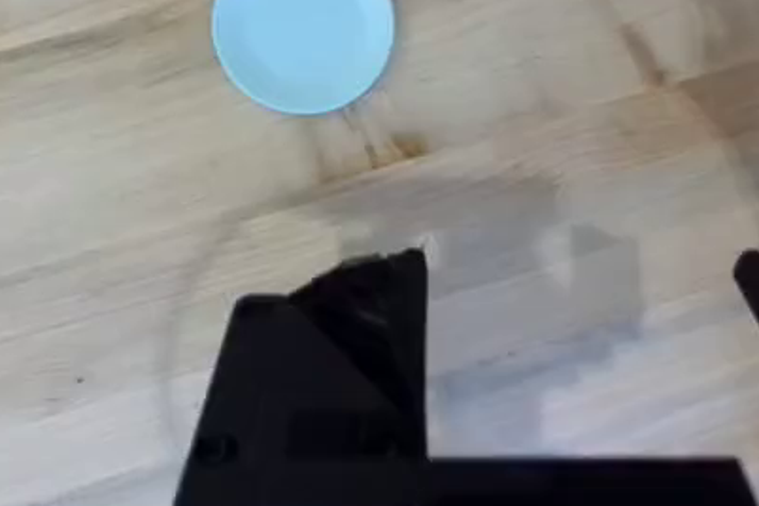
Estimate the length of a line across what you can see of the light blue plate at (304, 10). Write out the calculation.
Physical size ~ 11.4 cm
Edges: (212, 25), (393, 25)
Apparent size = 393 - 212 = 181 px
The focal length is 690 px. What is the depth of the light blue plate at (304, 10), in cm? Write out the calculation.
Depth = focal length * physical size / apparent size = 690 * 11.4 / 181 = 43.5 cm
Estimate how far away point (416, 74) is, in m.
0.447
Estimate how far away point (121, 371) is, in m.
0.430
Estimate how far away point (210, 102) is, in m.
0.439
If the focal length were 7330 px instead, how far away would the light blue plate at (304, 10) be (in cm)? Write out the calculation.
Depth = focal length * physical size / apparent size = 7330 * 11.4 / 181 = 461.7 cm
